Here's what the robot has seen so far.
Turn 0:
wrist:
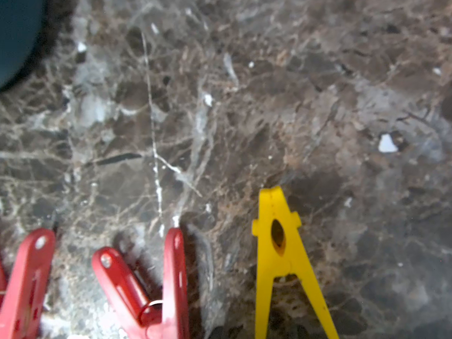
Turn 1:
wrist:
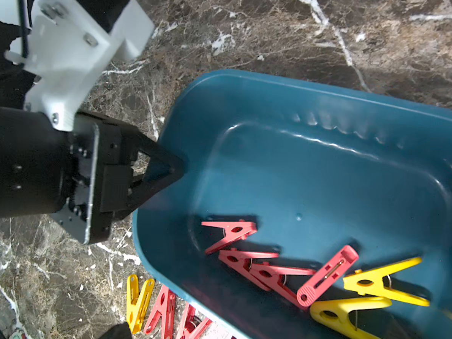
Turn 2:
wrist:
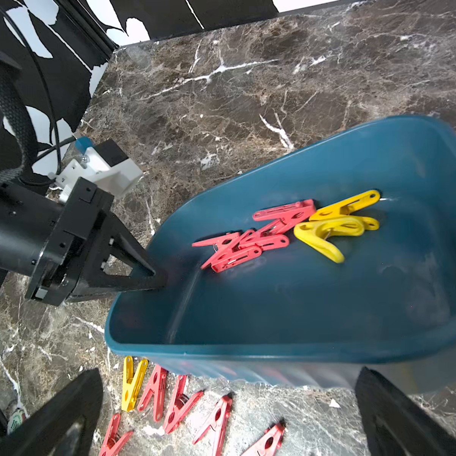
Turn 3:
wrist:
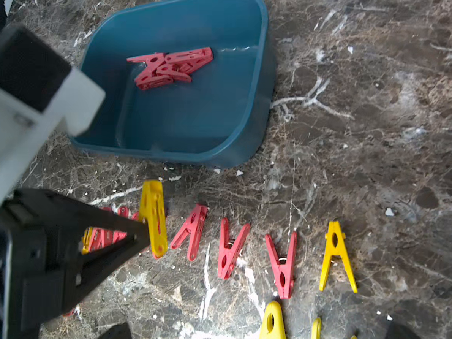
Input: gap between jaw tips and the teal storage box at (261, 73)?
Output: 194 millimetres.
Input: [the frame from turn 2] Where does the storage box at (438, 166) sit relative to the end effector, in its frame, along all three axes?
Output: 123 millimetres to the right, 54 millimetres up and 90 millimetres forward.
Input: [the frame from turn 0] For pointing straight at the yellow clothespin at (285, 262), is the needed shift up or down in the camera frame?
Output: Up.
